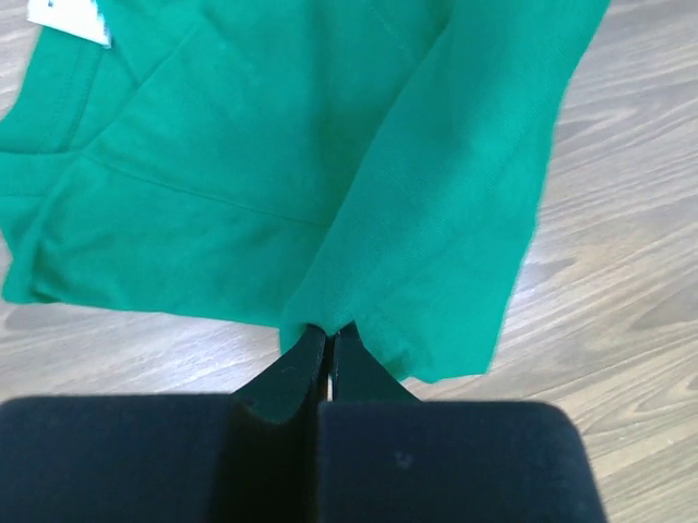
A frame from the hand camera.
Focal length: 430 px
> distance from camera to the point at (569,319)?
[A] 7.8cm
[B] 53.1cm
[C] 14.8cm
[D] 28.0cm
D
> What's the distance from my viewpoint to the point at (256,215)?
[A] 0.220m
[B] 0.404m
A
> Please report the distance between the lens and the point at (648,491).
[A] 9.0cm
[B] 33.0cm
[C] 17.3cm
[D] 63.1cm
B
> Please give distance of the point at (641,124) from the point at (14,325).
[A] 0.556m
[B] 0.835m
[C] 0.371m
C
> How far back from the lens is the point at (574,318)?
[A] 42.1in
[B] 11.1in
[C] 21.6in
B
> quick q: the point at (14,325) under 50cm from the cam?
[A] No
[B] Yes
B
